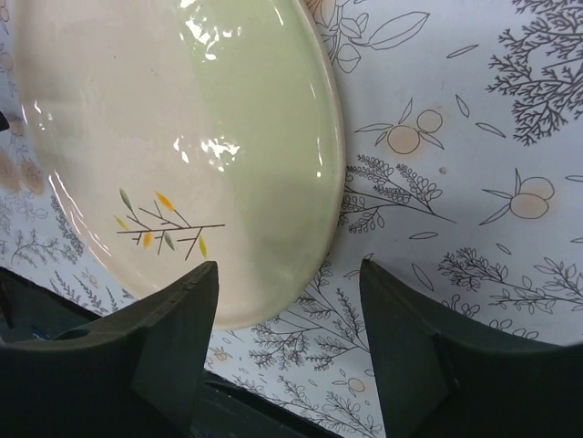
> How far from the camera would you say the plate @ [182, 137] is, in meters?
Looks like 0.175 meters.
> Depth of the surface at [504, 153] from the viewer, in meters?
It's 0.118 meters away.
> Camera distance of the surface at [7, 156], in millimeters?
278 millimeters or so.
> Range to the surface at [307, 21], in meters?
I'd say 0.127 meters.
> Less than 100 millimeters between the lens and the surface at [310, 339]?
No.
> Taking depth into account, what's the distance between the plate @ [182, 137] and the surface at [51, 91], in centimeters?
Around 10.4 centimeters, point to point.
